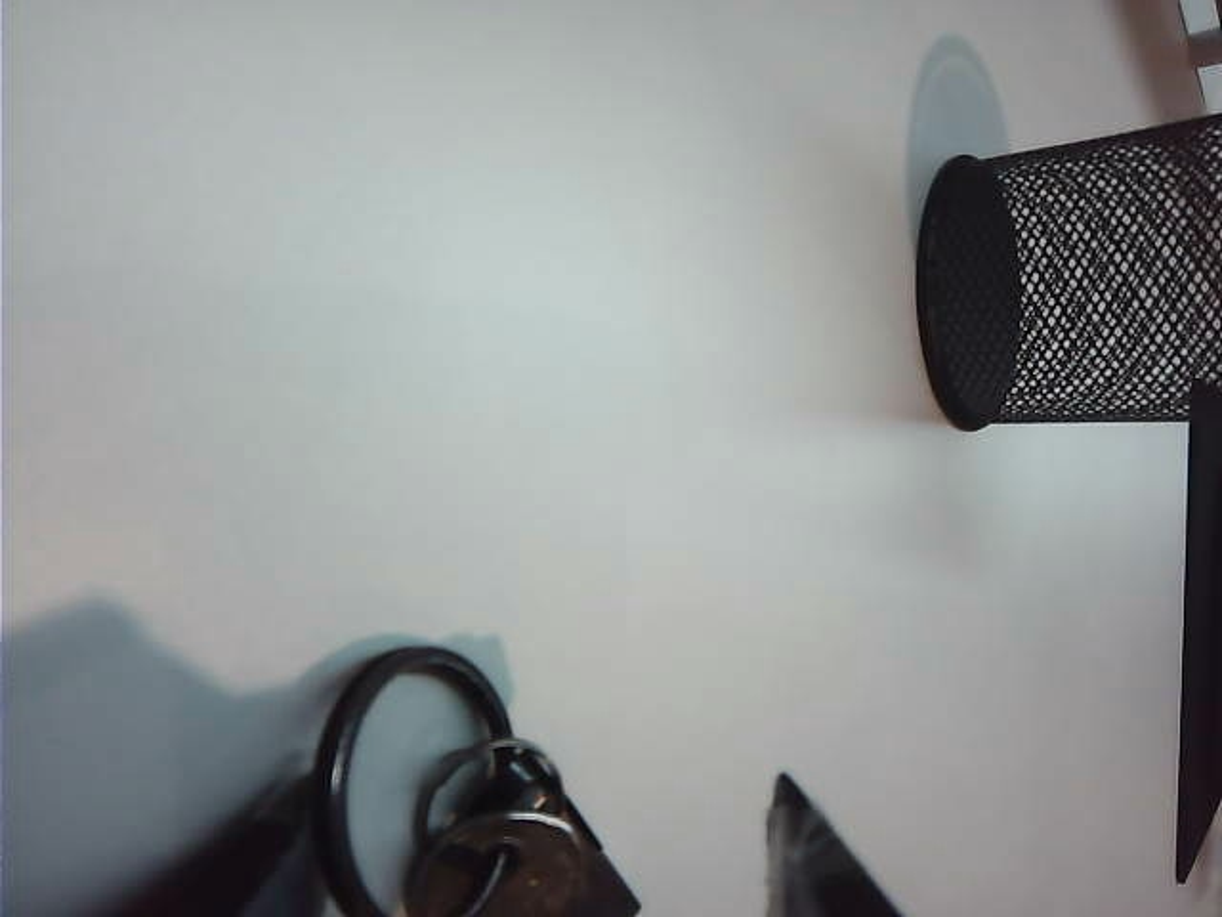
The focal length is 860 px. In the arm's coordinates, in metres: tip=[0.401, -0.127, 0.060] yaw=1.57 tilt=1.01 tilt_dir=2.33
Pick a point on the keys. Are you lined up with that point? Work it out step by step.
Keys: pixel (476, 841)
Going straight down, the gripper lands at: (397, 766)
Gap right in the picture ≈ 0.010 m
Gap up in the picture ≈ -0.010 m
Picture right, in the arm's axes = (cos(yaw), sin(yaw)) = (cos(1.57), sin(1.57)) = (0.001, 1.000)
Picture up, in the arm's axes = (-sin(yaw), cos(yaw)) = (-1.000, 0.001)
Move = gap right × picture right + gap up × picture up = 0.010 × (0.001, 1.000) + (-0.010) × (-1.000, 0.001) = (0.010, 0.010) m
Goal = tip + move = (0.401, -0.127) + (0.010, 0.010) = (0.411, -0.117) m
Length of the move = √(0.010² + 0.010²) = 0.014 m
Lined up (within 0.02 m)? 0.014 < 0.02, so yes
